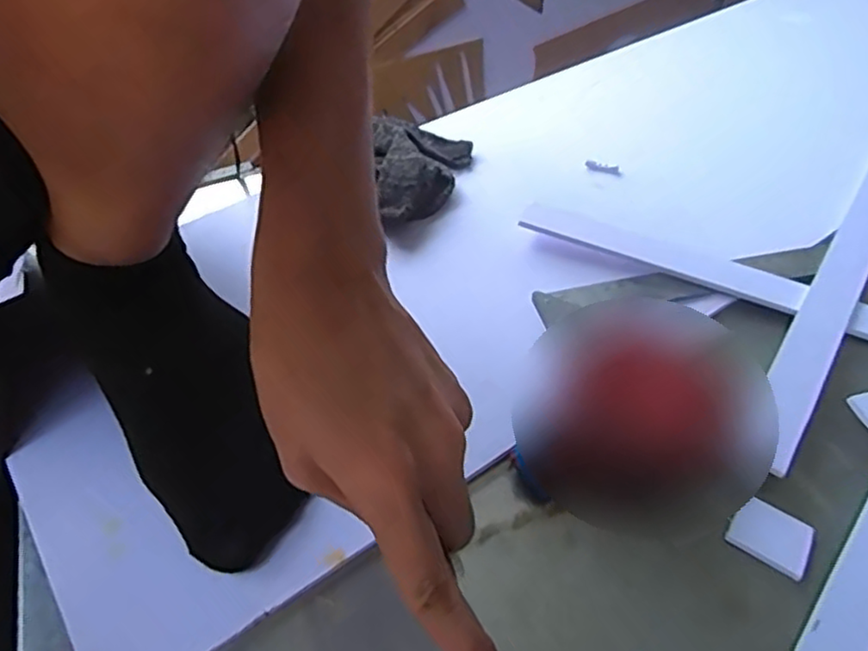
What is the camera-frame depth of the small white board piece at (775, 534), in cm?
33.4
